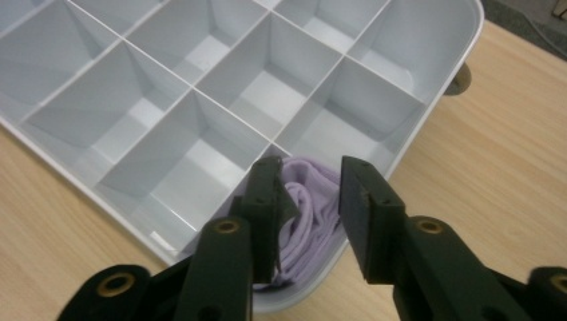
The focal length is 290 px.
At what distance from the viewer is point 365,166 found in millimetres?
93

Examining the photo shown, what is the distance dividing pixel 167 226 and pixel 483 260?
0.23 metres

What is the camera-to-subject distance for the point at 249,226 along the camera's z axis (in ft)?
0.23

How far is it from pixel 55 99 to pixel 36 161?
0.08 metres

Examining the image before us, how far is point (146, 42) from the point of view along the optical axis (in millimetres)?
207

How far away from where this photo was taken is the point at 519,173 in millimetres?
228

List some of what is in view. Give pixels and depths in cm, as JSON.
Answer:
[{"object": "lilac folded cloth", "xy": [308, 221], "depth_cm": 14.3}]

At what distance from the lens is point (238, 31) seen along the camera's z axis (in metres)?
0.24

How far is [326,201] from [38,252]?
0.664 ft

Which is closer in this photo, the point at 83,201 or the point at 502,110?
the point at 83,201

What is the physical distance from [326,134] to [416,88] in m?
0.09

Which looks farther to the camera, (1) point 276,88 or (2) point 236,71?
(1) point 276,88

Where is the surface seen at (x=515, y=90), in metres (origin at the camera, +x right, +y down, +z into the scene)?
(0.204, -0.061, 0.253)

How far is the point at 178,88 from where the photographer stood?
0.655 ft

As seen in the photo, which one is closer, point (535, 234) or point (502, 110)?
point (535, 234)

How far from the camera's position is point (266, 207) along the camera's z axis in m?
0.07

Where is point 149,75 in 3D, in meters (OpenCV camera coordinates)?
(-0.102, -0.064, 0.220)

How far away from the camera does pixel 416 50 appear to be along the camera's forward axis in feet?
0.76
